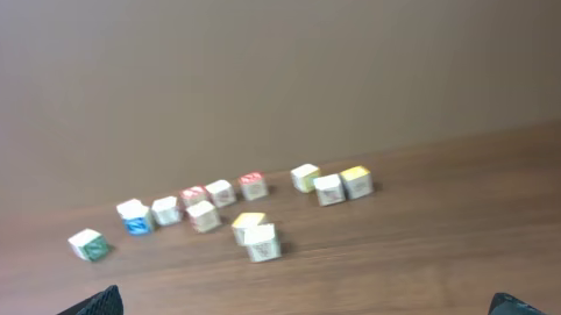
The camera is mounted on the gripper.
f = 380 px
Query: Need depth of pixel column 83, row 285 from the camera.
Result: 48.0 cm
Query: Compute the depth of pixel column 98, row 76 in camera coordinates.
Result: 62.5 cm
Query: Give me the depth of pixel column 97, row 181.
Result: 71.0 cm
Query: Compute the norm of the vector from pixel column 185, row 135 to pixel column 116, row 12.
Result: 20.8 cm
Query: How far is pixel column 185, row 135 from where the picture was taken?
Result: 64.9 cm
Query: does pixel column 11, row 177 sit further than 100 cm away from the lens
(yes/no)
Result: no
